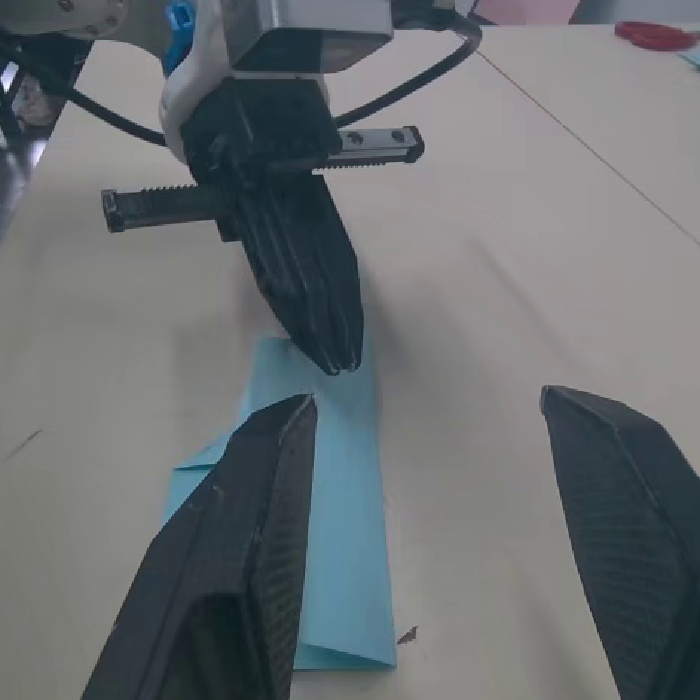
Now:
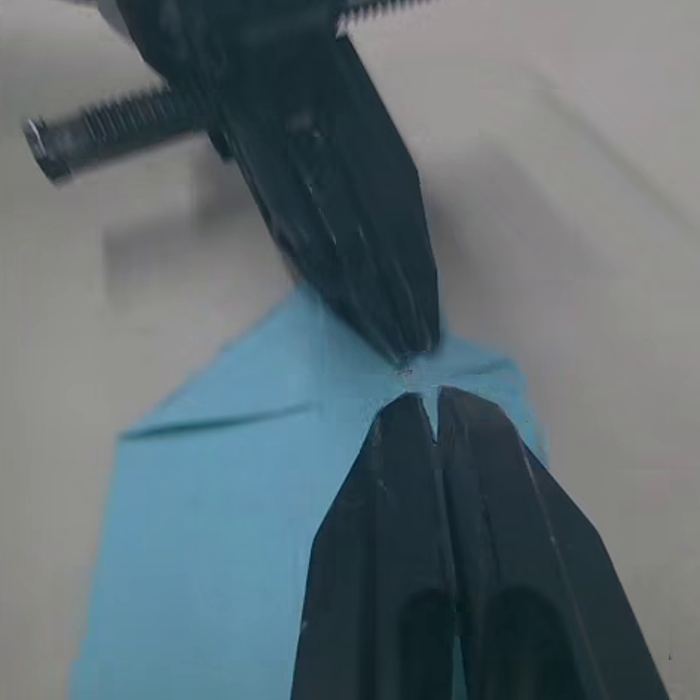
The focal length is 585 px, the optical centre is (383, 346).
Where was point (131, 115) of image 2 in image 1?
moved
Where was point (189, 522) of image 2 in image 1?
hidden
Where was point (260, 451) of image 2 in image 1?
hidden
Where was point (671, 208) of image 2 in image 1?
[531, 359]
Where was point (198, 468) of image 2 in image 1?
hidden
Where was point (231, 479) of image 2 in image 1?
hidden
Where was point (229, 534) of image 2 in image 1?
hidden
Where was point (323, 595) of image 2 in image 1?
on the gripper
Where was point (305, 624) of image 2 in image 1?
on the gripper
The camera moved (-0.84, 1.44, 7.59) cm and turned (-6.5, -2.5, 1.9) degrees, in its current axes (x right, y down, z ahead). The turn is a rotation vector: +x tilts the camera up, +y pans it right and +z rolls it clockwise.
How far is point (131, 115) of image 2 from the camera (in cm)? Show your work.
Same point in image 1: it moved, so can't triangulate
Estimated depth ≈ 13.4 cm
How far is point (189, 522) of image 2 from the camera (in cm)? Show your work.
Same point in image 1: hidden, so can't triangulate
Estimated depth ≈ 10.7 cm
